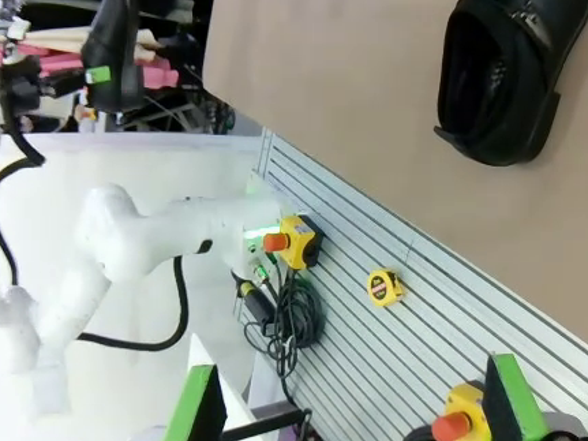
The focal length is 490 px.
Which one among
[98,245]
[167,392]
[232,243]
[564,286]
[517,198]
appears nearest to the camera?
[564,286]

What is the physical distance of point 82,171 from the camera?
1.869 metres

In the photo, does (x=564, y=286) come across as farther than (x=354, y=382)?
No

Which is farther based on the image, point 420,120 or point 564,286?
point 420,120

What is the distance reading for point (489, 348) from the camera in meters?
0.617

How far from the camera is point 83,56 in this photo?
73.4cm

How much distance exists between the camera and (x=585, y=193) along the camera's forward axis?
36.2 cm

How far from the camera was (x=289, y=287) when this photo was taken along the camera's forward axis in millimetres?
1002

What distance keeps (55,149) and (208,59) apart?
107.5cm

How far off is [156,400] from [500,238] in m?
2.185

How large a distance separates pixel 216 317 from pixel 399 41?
1968mm

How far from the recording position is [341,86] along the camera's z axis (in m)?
0.643

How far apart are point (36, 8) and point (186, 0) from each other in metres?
0.585

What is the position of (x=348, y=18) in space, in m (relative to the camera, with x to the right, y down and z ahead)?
(0.068, -0.269, 0.618)

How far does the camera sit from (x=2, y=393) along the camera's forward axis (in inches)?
70.65

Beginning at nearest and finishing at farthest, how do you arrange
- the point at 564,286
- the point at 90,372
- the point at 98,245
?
the point at 564,286, the point at 98,245, the point at 90,372

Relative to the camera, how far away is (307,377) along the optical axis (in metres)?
1.031

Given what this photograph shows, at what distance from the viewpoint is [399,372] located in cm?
78.2

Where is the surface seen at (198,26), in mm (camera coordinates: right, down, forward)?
(-406, -794, 1913)

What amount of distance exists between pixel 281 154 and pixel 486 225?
2.159 feet

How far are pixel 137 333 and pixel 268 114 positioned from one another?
1616mm

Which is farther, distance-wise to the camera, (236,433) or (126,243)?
(126,243)

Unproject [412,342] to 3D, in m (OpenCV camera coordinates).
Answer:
(0.185, 0.192, 0.749)
